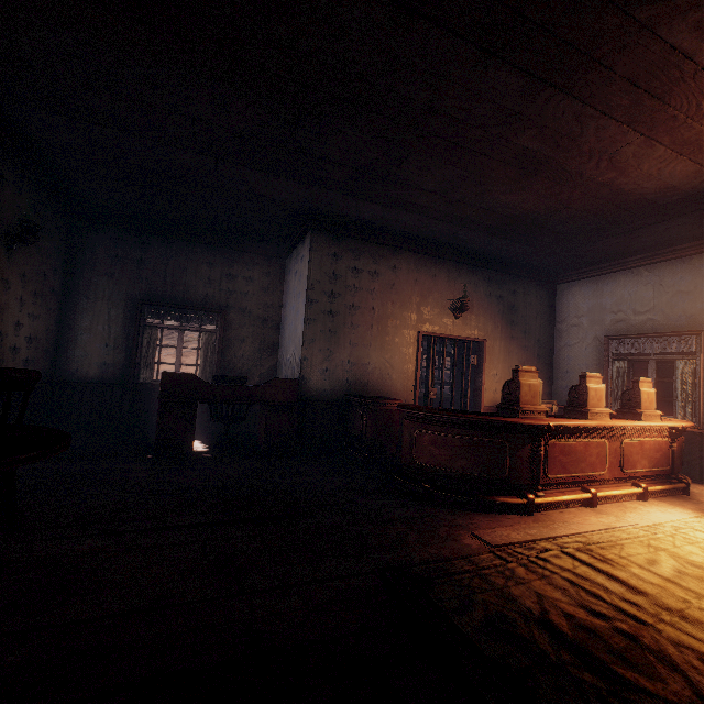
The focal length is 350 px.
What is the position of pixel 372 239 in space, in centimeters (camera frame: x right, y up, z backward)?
(36, 202, -631)

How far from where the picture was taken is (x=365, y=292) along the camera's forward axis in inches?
250

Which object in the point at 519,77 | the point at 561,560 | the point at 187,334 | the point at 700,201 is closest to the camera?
the point at 561,560

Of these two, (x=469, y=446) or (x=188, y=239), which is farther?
(x=188, y=239)

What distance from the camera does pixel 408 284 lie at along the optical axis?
6.70 meters

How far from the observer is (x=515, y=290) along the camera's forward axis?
7758mm

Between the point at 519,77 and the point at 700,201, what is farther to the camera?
the point at 700,201

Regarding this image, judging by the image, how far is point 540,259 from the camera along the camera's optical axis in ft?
23.6

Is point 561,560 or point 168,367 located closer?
point 561,560

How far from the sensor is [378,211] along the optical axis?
5.60 m

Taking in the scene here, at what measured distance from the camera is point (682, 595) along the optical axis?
2.36m

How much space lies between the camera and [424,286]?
6832mm

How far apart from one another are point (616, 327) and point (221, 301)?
313 inches

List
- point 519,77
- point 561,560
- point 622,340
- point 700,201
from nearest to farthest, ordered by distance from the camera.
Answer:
1. point 561,560
2. point 519,77
3. point 700,201
4. point 622,340

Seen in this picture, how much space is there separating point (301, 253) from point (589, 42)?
4.69m

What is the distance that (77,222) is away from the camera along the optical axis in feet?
20.8

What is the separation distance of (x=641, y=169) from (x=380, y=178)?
3.05 meters

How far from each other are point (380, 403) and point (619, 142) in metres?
4.21

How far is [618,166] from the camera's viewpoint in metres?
4.05

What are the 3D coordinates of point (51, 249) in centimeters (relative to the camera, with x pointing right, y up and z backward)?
(-476, 163, -557)

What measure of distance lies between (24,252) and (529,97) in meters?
6.35

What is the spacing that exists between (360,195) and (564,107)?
263cm

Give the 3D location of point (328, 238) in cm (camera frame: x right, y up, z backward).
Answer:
(-41, 197, -609)
